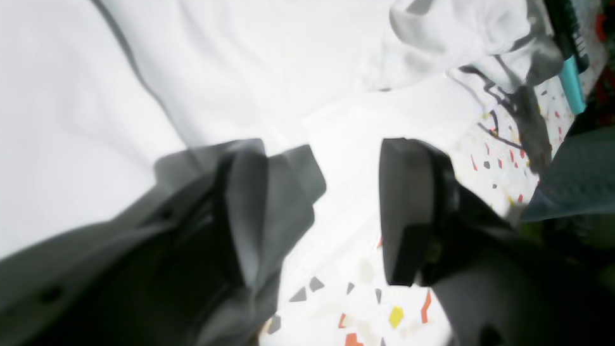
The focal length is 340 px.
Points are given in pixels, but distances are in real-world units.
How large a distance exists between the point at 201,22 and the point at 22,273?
103mm

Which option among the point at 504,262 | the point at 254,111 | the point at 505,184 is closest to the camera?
the point at 504,262

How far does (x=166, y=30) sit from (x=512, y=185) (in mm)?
278

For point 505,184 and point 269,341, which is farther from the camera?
point 505,184

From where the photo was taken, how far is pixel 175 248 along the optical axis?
0.076m

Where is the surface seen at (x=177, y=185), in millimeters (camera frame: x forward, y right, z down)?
(129, -47, 5)

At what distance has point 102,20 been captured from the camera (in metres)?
0.125

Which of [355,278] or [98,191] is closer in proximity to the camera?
[98,191]

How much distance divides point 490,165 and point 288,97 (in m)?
0.189

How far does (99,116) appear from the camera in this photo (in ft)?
0.394

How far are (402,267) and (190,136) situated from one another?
91mm

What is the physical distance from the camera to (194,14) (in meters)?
0.138

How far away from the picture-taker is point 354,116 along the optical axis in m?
0.184

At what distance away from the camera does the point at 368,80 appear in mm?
192

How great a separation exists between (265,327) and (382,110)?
0.425 feet

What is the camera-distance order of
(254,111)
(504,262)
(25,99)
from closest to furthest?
(504,262) → (25,99) → (254,111)

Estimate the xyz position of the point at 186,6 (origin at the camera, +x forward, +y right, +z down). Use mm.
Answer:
(136, -45, -63)

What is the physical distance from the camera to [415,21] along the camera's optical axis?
0.628 feet

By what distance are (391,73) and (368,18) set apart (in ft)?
0.104

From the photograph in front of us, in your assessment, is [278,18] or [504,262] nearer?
[504,262]

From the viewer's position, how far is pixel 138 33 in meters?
0.126

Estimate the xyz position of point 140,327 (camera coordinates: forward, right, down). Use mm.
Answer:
(68, -32, 30)

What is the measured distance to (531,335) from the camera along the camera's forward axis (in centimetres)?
5.6
